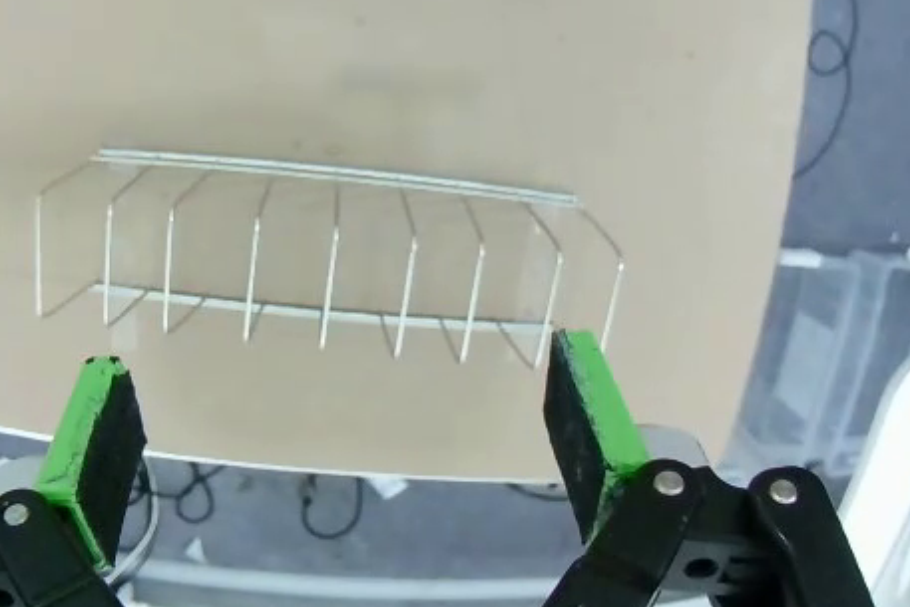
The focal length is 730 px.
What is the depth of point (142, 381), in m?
0.46
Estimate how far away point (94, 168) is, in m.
0.43
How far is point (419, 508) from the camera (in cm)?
151.9
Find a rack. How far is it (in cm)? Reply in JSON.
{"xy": [458, 259], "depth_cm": 44.9}
